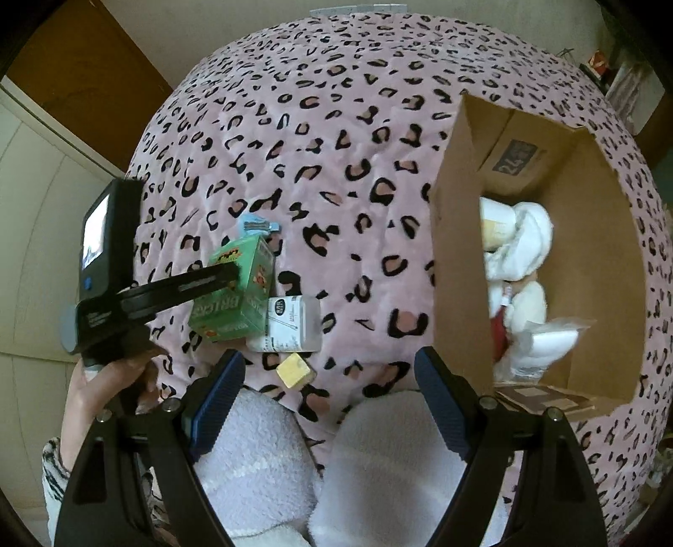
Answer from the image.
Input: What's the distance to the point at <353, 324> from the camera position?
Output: It's 28.4 cm away.
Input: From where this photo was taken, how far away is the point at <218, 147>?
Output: About 38.1 cm from the camera.
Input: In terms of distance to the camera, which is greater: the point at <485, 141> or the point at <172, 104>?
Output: It would be the point at <172, 104>.
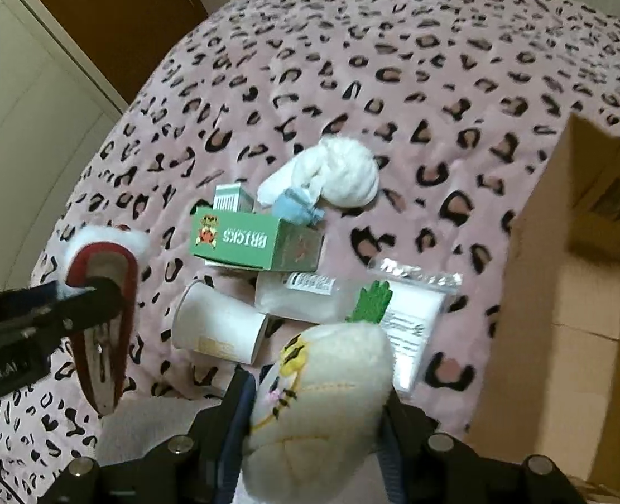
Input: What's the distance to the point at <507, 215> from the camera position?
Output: It's 30.8 cm away.
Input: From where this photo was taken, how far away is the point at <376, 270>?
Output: About 32.5 cm from the camera.
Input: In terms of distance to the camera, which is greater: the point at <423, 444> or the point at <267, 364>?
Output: It would be the point at <267, 364>.
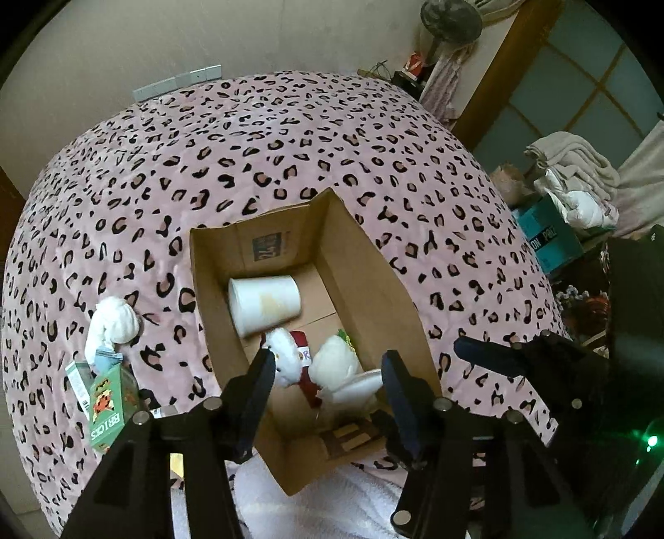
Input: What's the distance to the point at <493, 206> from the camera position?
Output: It's 53.5 cm away.
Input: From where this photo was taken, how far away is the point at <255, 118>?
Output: About 51.9 cm from the camera.
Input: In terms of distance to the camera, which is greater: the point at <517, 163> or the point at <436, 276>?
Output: It would be the point at <517, 163>.
